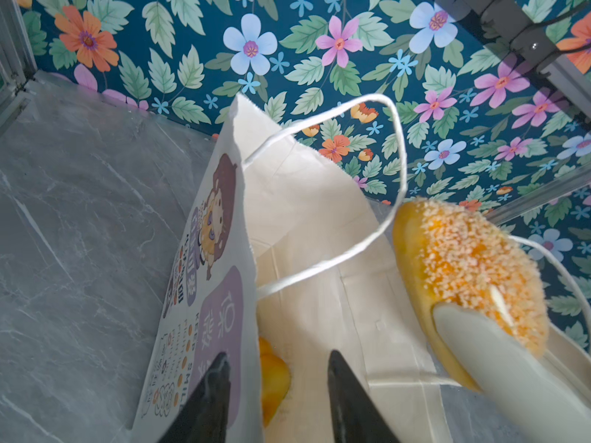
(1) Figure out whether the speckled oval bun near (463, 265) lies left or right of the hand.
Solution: right
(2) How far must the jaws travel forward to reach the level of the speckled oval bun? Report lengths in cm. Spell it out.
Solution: three centimetres
